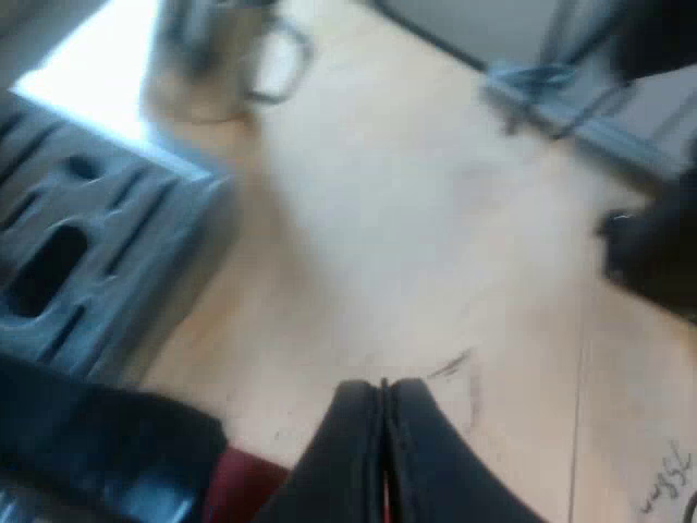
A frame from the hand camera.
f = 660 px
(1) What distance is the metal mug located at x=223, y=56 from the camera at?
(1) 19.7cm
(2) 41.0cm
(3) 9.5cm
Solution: (2) 41.0cm
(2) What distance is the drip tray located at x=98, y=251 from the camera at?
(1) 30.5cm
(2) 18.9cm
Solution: (1) 30.5cm
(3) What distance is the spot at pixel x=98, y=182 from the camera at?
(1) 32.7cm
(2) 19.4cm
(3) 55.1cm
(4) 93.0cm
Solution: (1) 32.7cm
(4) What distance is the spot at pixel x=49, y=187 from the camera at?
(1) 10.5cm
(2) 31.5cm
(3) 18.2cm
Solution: (2) 31.5cm
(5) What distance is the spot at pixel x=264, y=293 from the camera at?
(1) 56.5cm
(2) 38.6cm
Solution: (2) 38.6cm
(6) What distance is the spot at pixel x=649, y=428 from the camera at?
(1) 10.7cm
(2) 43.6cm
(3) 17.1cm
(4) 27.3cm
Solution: (2) 43.6cm
